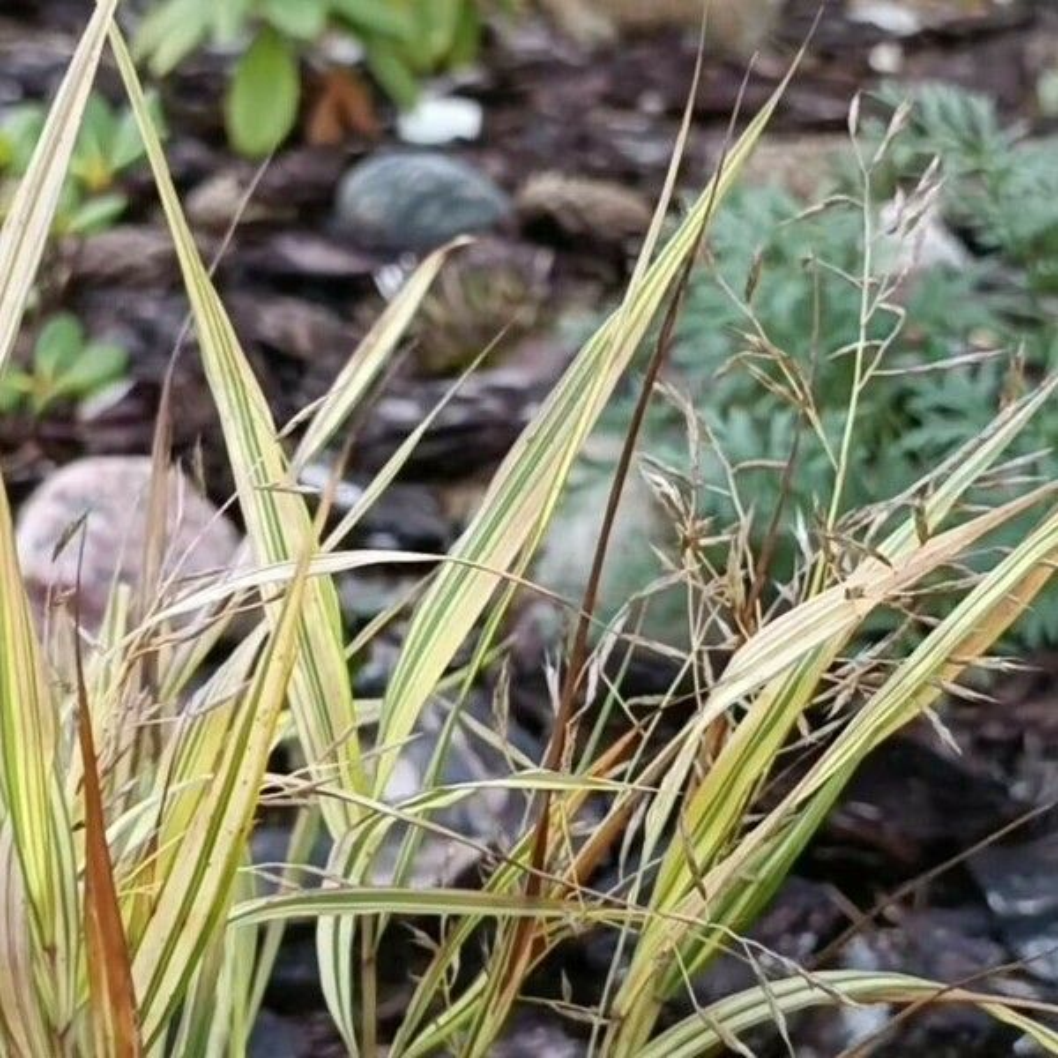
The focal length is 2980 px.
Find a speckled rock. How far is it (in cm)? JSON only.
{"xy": [113, 531], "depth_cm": 105.1}
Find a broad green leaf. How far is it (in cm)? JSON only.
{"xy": [540, 469], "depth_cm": 74.9}
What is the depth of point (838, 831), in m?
0.936
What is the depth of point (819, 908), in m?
0.917
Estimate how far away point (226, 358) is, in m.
0.763
